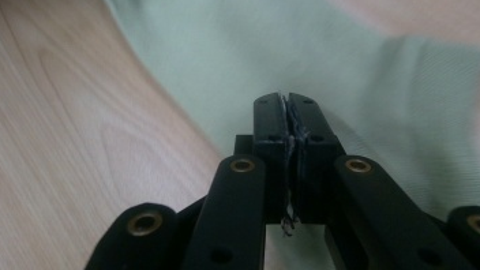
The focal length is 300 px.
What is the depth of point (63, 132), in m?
0.135
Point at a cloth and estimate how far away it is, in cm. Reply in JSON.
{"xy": [237, 36], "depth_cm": 13.7}
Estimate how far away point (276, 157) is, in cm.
7.4
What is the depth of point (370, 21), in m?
0.130
